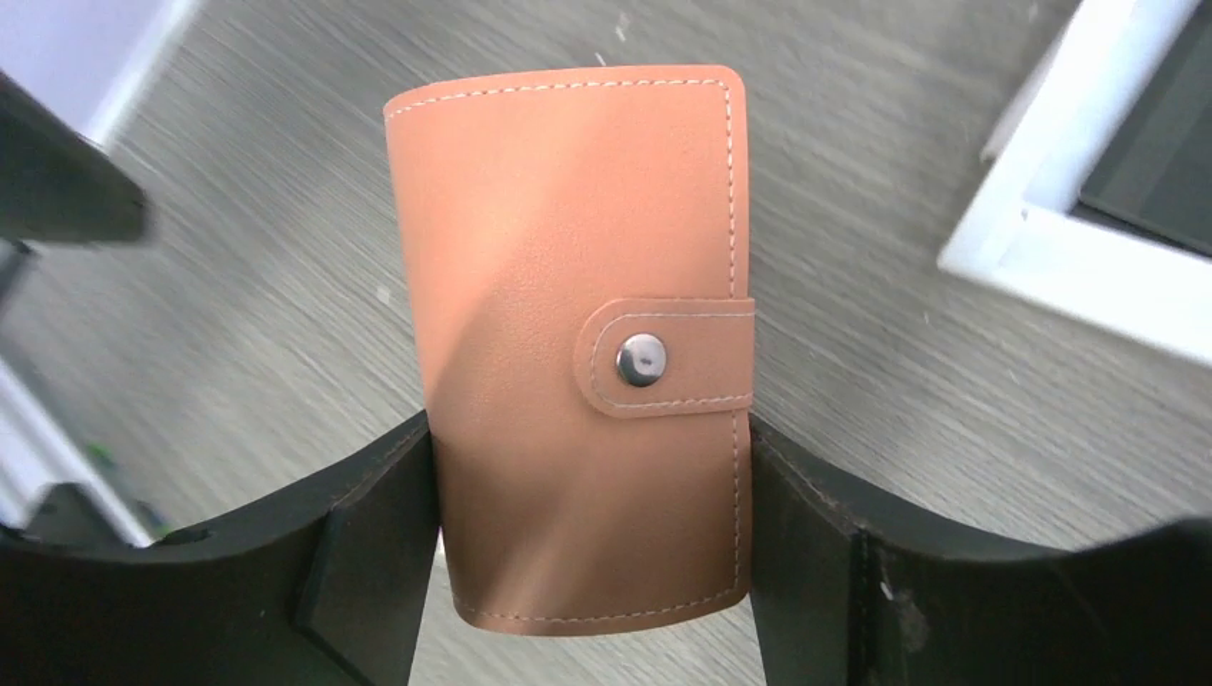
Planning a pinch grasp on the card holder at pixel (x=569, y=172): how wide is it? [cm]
about 6.4 cm

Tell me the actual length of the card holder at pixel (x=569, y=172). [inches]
about 4.0 in

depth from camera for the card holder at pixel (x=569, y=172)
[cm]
about 10.7 cm

